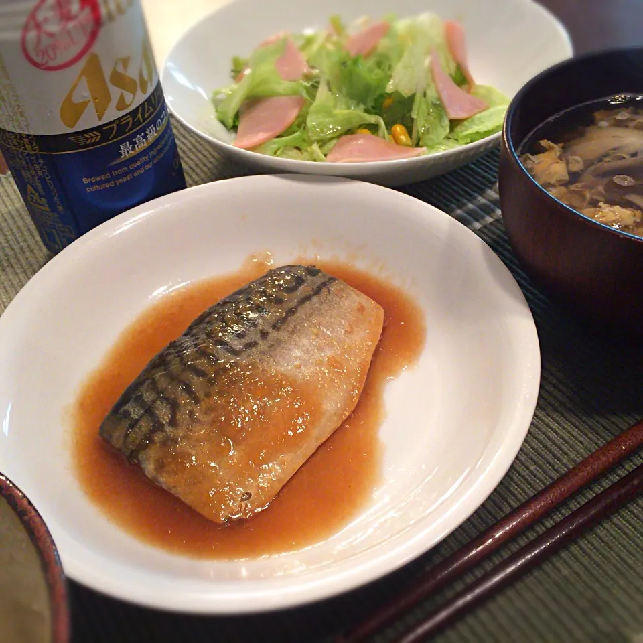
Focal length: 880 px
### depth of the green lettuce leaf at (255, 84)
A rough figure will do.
Approximately 17 inches

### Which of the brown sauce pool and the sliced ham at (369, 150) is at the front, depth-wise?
The brown sauce pool

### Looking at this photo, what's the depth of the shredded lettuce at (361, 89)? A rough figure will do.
Approximately 17 inches

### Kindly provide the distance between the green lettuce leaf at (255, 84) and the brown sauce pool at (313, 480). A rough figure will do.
Approximately 8 inches

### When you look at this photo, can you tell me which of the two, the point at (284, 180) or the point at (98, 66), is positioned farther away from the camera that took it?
The point at (284, 180)

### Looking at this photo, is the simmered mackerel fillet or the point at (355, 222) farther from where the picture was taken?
The point at (355, 222)

